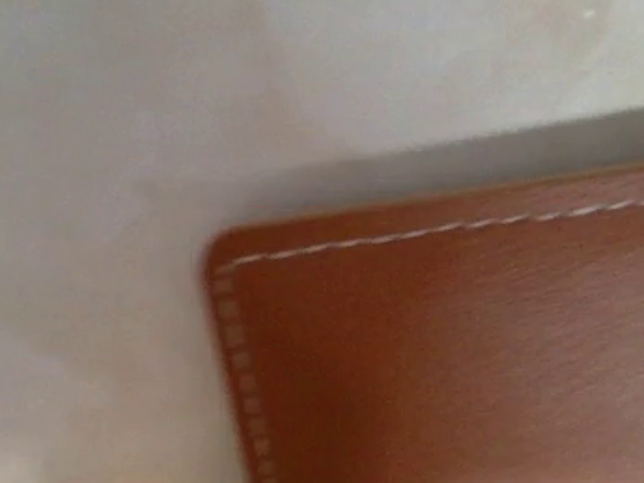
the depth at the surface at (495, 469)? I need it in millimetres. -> 84 millimetres
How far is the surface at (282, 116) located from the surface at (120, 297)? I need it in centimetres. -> 2.6 centimetres
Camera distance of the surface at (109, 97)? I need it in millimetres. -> 68 millimetres
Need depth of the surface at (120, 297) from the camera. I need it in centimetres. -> 7.7 centimetres
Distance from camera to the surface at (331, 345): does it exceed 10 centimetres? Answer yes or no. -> no
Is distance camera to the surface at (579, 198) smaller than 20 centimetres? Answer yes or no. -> yes
